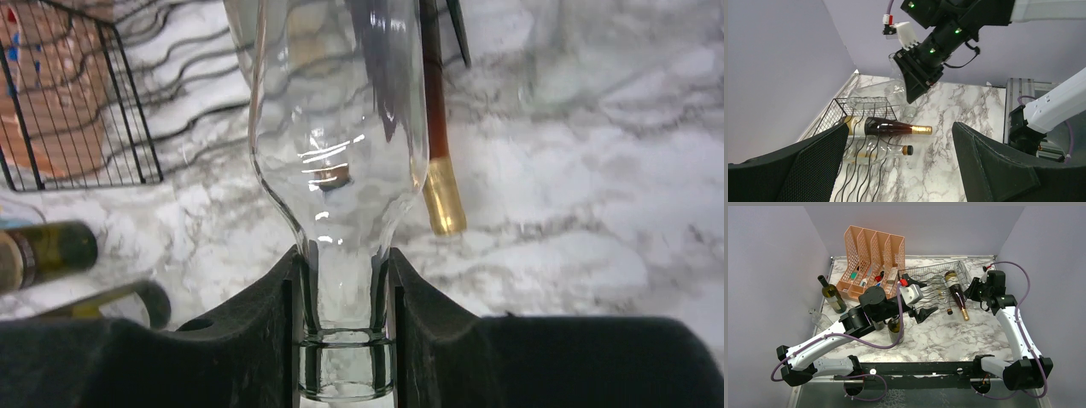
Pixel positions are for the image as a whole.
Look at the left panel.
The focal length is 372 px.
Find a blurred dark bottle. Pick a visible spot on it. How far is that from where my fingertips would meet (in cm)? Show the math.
Where the fingertips would meet: pixel (351, 252), depth ~ 14.9 cm
Blurred dark bottle: pixel (46, 252), depth ~ 42.2 cm
Ahead = object depth - fingertip depth = 42.2 - 14.9 = 27.3 cm
Right of the fingertips ~ -36.0 cm
Down from the fingertips ~ 3.5 cm
Straight-line distance = sqrt(ahead**2 + right**2 + down**2) = sqrt(27.3**2 + (-36.0)**2 + 3.5**2) = 45.3 cm
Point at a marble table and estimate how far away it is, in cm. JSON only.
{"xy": [589, 221], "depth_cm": 31.3}
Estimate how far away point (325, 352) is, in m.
0.110
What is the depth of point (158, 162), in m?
0.435
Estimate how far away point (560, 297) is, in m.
0.326
